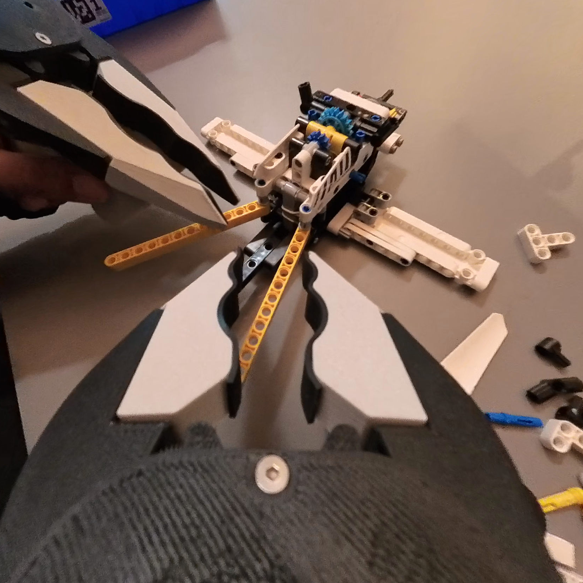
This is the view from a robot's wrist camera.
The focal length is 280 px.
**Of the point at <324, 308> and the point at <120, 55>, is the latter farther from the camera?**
Yes.

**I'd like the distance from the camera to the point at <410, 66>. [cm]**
24

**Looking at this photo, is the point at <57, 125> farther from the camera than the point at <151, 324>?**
Yes.

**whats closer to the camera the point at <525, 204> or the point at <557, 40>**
point at <525, 204>

